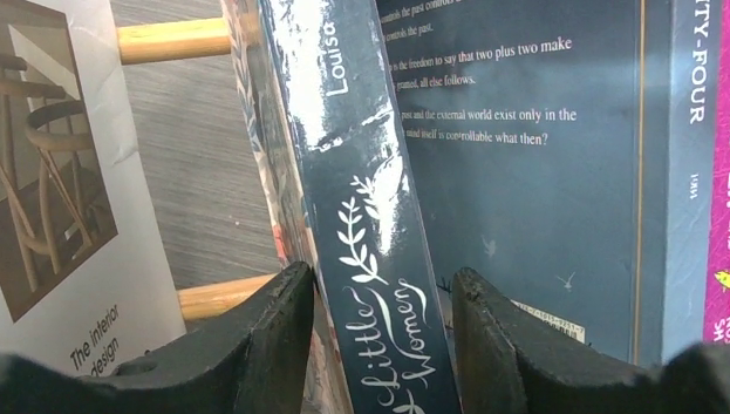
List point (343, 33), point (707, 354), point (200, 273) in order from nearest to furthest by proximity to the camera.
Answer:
point (707, 354)
point (343, 33)
point (200, 273)

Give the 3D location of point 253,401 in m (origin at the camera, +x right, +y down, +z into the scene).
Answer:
(-0.018, 0.032, 0.084)

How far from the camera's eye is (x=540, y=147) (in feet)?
0.446

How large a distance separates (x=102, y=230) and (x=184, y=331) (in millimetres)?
81

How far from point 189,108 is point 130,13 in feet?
0.396

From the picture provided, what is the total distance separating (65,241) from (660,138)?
0.155m

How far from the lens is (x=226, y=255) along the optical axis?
11.57 inches

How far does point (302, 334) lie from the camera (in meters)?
0.129

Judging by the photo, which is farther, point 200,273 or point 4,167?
point 200,273

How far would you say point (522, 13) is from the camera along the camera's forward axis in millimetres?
129

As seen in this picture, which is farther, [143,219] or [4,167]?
[143,219]

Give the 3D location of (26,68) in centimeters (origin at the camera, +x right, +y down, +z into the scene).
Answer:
(-8.8, -3.6, 13.6)

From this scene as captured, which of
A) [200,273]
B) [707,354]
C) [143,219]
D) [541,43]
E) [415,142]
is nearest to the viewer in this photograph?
[707,354]

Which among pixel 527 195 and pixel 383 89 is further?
pixel 527 195

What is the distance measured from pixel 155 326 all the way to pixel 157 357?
0.126 m

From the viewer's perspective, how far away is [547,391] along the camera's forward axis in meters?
0.059

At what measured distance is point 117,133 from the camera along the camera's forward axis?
19.6 centimetres

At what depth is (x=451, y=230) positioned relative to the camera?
176 millimetres

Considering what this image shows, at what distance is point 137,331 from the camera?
0.181m

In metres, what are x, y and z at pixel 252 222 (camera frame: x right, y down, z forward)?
(-0.067, 0.009, 0.306)

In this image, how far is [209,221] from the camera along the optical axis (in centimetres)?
30.5

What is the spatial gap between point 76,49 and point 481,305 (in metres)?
0.152
